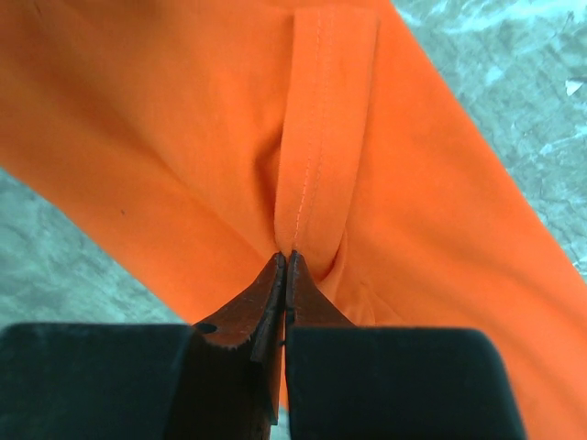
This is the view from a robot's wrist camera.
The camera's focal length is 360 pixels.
**Is the surface at (93,119) nearer the camera than the surface at (67,309), or is it the reverse?**
the surface at (93,119)

**What's the z-distance of the surface at (18,251) from the camera?**
19.2 centimeters

**Depth reading at the surface at (249,269)?**
18.9 centimeters

**Of the two, the surface at (365,134) and the surface at (347,416), which one is farther back?**
the surface at (365,134)

**Camera distance of the surface at (348,239)?**
19.4 centimeters

